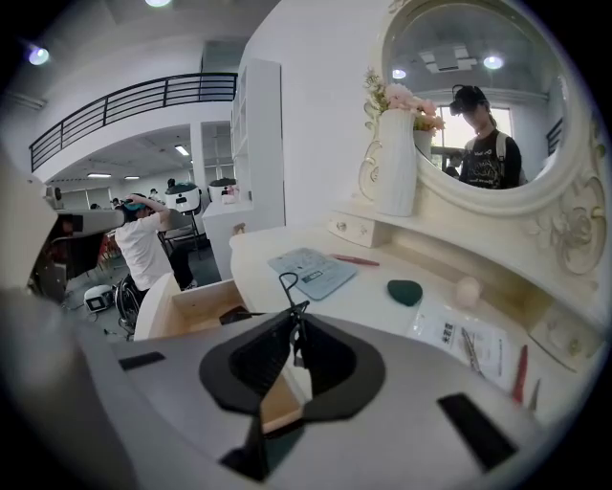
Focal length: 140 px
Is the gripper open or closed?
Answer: The gripper looks closed or nearly closed, with its tips together around a thin dark looped object.
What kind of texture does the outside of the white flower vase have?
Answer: Vertical ridges
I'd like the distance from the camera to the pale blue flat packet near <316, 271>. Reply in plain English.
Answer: Looks like 10.1 inches.
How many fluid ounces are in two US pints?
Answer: Two US pints contain 32 US fluid ounces.
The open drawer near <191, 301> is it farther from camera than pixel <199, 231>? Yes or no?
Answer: No.
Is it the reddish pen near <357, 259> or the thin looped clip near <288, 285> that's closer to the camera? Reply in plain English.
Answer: Looks like the thin looped clip.
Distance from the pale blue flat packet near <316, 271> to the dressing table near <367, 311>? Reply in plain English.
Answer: That's roughly 4.4 inches.
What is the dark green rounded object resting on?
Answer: The white dressing table top
